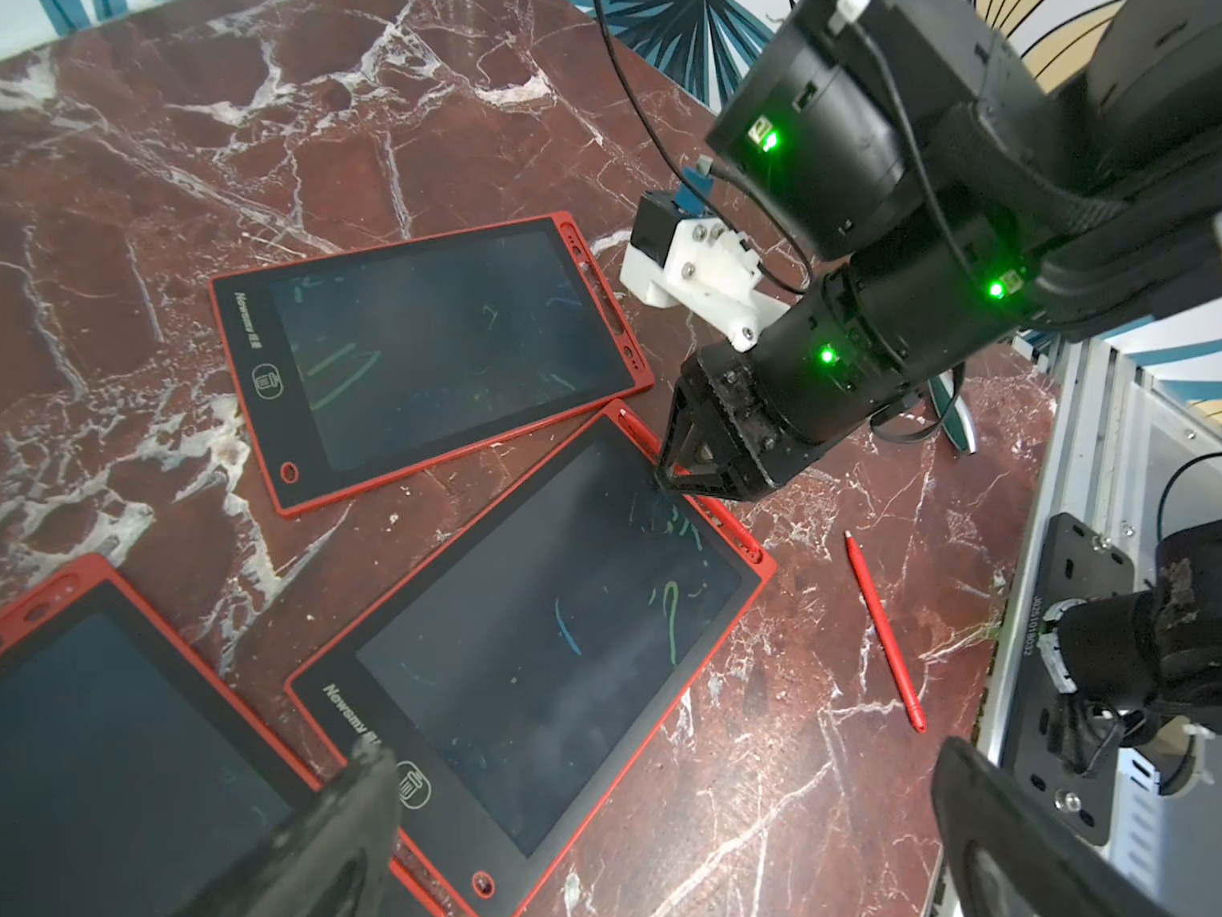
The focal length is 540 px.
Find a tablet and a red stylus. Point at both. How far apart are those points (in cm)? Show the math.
Tablet: at (413, 350), depth ~ 32.4 cm
Red stylus: at (855, 554), depth ~ 35.6 cm
Gap across the image ~ 30.2 cm
Depth gap = 35.6 - 32.4 = 3.2 cm
Straight-line distance = sqrt(gap across the image**2 + depth gap**2) = sqrt(30.2**2 + 3.2**2) = 30.4 cm
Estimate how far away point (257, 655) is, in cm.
25.0
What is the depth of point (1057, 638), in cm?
35.3
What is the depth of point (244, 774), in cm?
23.0
